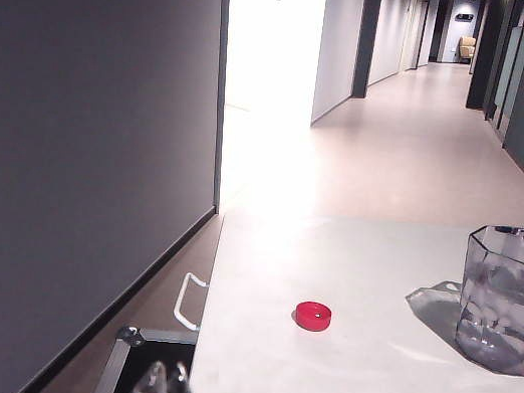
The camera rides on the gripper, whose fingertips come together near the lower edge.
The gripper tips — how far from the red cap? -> Roughly 35.6 cm
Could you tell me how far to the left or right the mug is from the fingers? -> 23.5 cm right
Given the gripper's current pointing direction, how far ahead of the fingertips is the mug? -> Roughly 22.2 cm
